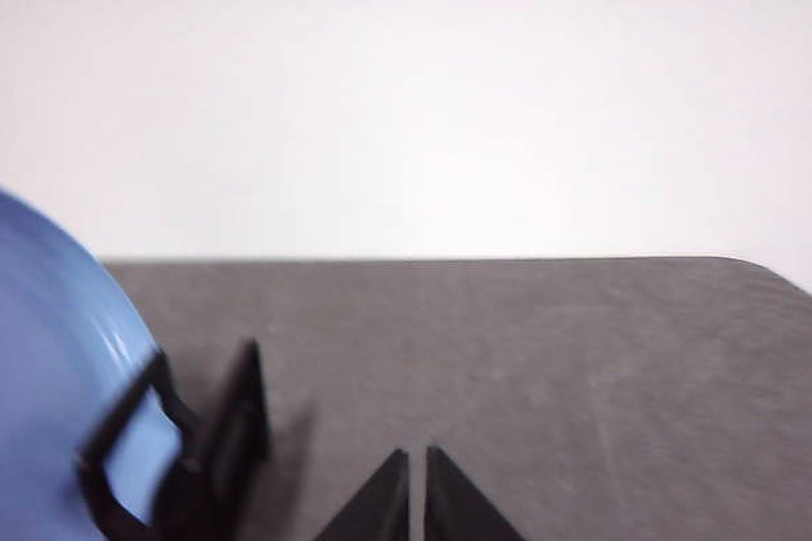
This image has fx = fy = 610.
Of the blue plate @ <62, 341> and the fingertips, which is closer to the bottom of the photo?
the fingertips
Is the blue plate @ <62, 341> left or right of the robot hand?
left
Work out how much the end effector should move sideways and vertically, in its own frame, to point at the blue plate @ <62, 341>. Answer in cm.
20.6 centimeters left; 6.8 centimeters down
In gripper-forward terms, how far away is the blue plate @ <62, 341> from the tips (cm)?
about 22.6 centimeters
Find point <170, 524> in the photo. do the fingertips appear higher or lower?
higher
